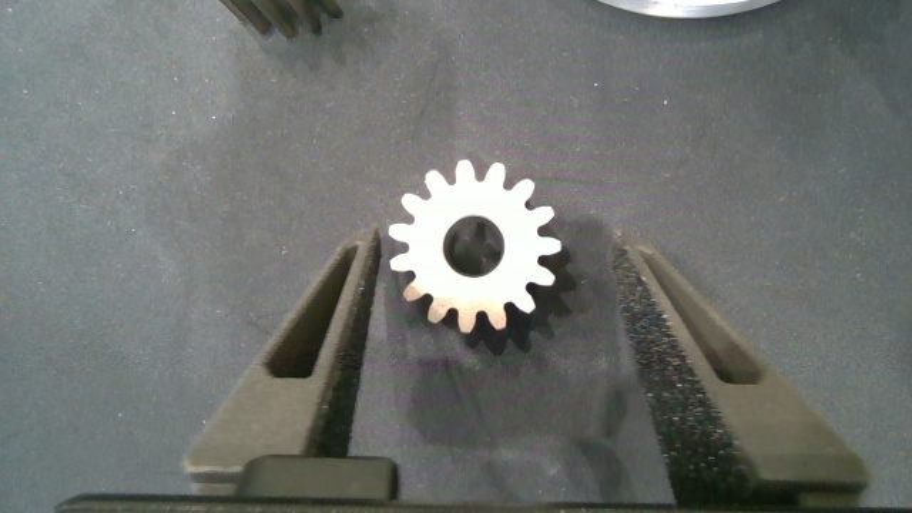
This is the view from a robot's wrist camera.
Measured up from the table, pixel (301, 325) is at 5.2 centimeters.
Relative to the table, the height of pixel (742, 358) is 5.3 centimeters.
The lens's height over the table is 14.0 centimeters.
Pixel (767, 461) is 7.3 centimeters above the table.
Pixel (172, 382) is 0.0 centimeters above the table.
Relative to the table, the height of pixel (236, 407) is 7.0 centimeters.
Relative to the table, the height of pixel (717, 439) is 6.6 centimeters.
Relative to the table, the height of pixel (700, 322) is 4.4 centimeters.
